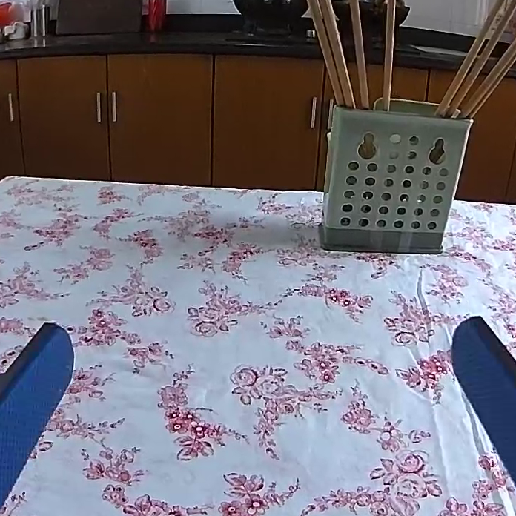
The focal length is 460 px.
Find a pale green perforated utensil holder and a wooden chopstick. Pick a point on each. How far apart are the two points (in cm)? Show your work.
Pale green perforated utensil holder: pixel (394, 168), depth ≈ 41.1 cm
Wooden chopstick: pixel (361, 78), depth ≈ 37.1 cm
Difference across the image ≈ 8.4 cm
Depth difference = 41.1 - 37.1 = 4.0 cm
Total distance = √(difference across the image² + depth difference²) = √(8.4² + 4.0²) = 9.3 cm
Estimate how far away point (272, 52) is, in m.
1.480
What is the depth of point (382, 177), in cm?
41.5
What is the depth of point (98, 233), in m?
0.445
